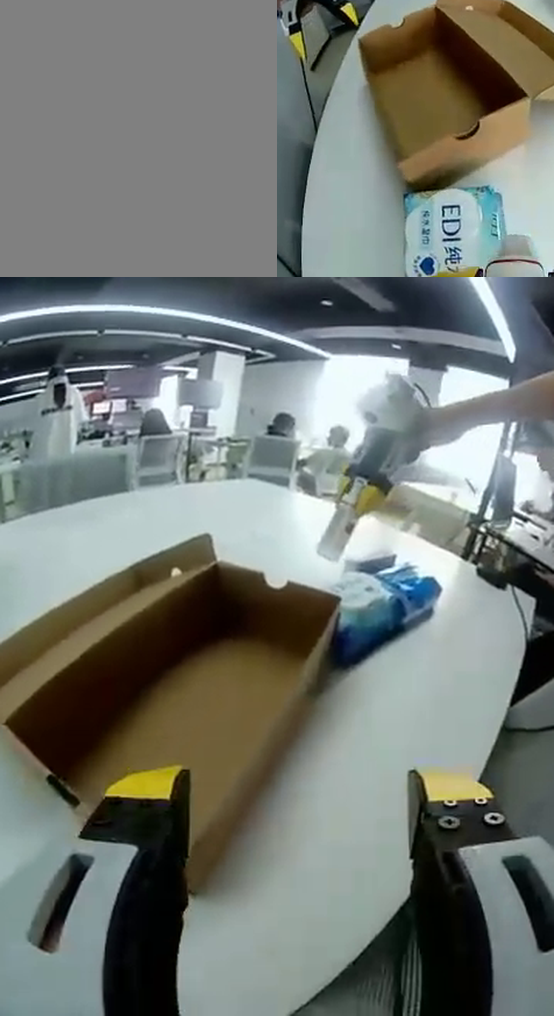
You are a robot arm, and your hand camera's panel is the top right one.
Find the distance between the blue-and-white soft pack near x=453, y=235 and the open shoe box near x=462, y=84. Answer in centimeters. The distance is about 26 cm.
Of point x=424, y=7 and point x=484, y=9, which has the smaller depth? The closer one is point x=484, y=9.
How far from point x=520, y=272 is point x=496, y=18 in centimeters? I get 49 cm.
